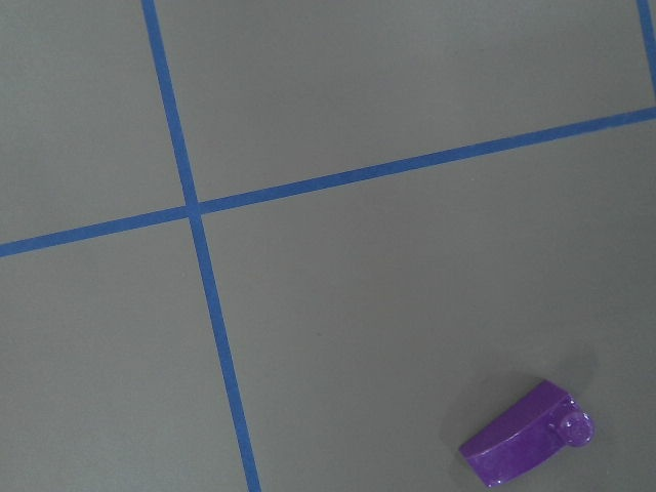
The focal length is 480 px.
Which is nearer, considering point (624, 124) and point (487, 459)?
point (487, 459)

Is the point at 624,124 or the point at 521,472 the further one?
the point at 624,124

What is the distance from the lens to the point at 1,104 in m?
0.377

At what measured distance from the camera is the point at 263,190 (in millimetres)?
385

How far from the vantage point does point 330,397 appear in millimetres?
390

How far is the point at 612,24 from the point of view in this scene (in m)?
0.394

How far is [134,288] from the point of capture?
38.3cm

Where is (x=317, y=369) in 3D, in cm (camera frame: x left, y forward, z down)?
(0.9, 38.9, 9.9)

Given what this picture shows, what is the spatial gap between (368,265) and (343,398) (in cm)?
11.0

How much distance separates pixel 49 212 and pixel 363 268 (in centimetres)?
25.5

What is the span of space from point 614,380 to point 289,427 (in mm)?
274

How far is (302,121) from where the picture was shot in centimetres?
38.6

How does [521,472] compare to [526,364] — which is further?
[526,364]

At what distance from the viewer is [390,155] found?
15.31 inches

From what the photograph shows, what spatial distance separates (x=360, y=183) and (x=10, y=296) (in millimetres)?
294

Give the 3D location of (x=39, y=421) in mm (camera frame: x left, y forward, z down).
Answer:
(232, 381, 139)

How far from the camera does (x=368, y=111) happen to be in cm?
38.8

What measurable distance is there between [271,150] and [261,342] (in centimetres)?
15.6

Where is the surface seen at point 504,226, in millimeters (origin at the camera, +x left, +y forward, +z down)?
(-145, 393, -19)

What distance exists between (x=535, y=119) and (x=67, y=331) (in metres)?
0.418

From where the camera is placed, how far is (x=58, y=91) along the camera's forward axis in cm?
37.8
